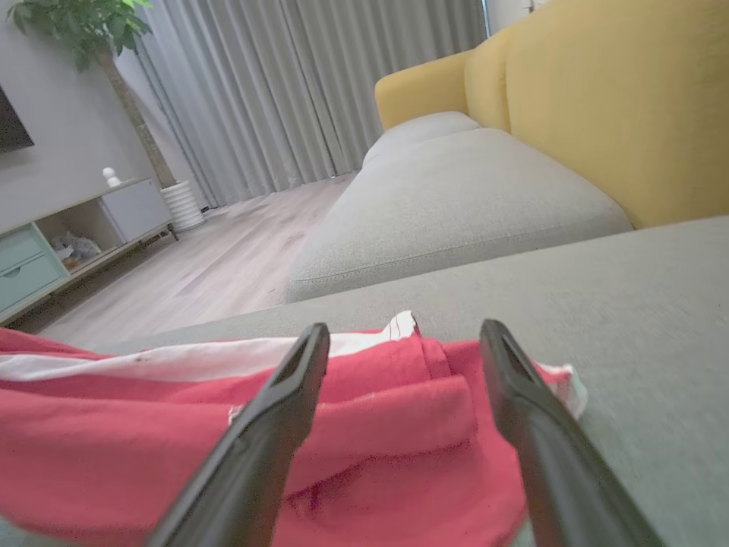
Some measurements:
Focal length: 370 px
Distance, the TV cabinet at (13, 259) to the garment at (369, 425)? Answer in a sentence.
Answer:
From the TV cabinet at (13, 259) to the garment at (369, 425) it is 8.0 ft.
please estimate depth for the garment at (369, 425)
Answer in a sentence.
Answer:
The camera is separated from the garment at (369, 425) by 0.5 ft.
which one is more distant the TV cabinet at (13, 259) or pixel (152, 497)
Answer in a sentence.
Answer:
Of the TV cabinet at (13, 259) and pixel (152, 497), the camera is farther from the TV cabinet at (13, 259).
For this image, determine the depth of pixel (374, 449). Answer in a sentence.
Answer:
Seen from the camera, pixel (374, 449) lies at a depth of 0.5 ft.
Estimate how far pixel (69, 331) lies from pixel (157, 153) in the physical scene. Answer in a sentence.
Answer:
Measured point to point, pixel (157, 153) and pixel (69, 331) are 6.0 ft apart.
What's the distance from my viewpoint to pixel (69, 331)? Tell me briefly.
Answer:
Pixel (69, 331) is at a depth of 6.0 ft.
how far apart pixel (689, 407) and pixel (374, 449)
Tell me briefly.
Answer:
The distance of pixel (689, 407) from pixel (374, 449) is about 0.5 ft.
i need the depth for pixel (157, 153)
Tell me briefly.
Answer:
Pixel (157, 153) appears at a camera distance of 10.4 ft.
